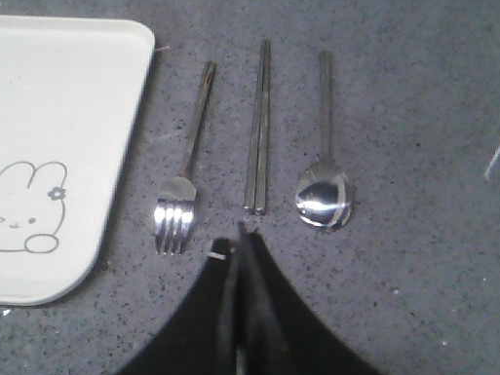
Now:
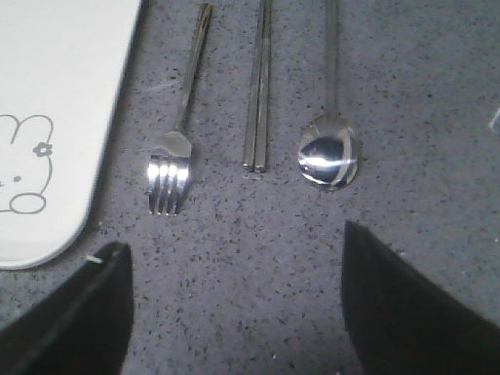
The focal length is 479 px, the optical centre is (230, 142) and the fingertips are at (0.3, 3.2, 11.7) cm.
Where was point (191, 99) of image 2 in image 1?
[195, 147]
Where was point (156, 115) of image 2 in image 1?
[163, 162]
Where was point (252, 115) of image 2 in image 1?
[253, 162]
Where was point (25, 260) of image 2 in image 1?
[38, 297]
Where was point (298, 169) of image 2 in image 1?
[296, 212]
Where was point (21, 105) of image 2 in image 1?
[38, 153]
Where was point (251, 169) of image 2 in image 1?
[252, 212]
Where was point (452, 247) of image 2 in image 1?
[443, 286]
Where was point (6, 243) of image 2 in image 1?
[20, 280]
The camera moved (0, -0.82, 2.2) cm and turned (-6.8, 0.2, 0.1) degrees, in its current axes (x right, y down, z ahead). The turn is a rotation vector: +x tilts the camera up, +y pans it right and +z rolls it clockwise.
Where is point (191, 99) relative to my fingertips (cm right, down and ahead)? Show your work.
Same point in image 1: (195, 147)
Lens distortion: small
Without the rotation = (195, 147) rotated by (6.8, -0.2, -0.1) degrees = (193, 90)
Disparity in y = 90 - 99 = -9 px, too small to triangulate
Depth by eye ≈ 32.5 cm
Right of the camera = (x - centre x) × depth / focal length = (191 - 230) × 32.5 / 479 = -2.6 cm
Down from the camera = (y - centre y) × depth / focal length = (99 - 142) × 32.5 / 479 = -2.9 cm
Offset = (right, down, depth) - fingertips = (-2.6, -2.9, 32.5) - (0.3, 3.2, 11.7) = (-2.9, -6.1, 20.8) cm
If I closed now, would that point be between the fingertips? no
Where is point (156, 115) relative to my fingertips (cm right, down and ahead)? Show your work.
Same point in image 1: (163, 162)
Lens distortion: small
Without the rotation = (163, 162) rotated by (6.8, -0.2, -0.1) degrees = (161, 105)
Disparity in y = 105 - 115 = -10 px
Pixels from centre = 105 - 142 = -37 px
Depth = (focal length × move down - pixels from centre × move ahead) / disparity = (479 × (-0.82) - (-37) × 2.2) / (-10) = (-392.78 - (-81.4)) / (-10) = -311.38 / (-10) = 31.1 cm
Right of the camera = (x - centre x) × depth / focal length = (156 - 230) × 31.1 / 479 = -4.8 cm
Down from the camera = (y - centre y) × depth / focal length = (115 - 142) × 31.1 / 479 = -1.8 cm
Offset = (right, down, depth) - fingertips = (-4.8, -1.8, 31.1) - (0.3, 3.2, 11.7) = (-5.1, -5.0, 19.4) cm
If I closed now, would that point be between the fingertips? no
